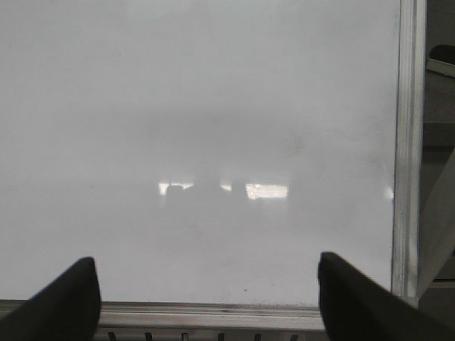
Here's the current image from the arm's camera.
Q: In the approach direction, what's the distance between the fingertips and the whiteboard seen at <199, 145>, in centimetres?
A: 19.1 centimetres
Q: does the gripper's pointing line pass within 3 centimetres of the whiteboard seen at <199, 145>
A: Yes
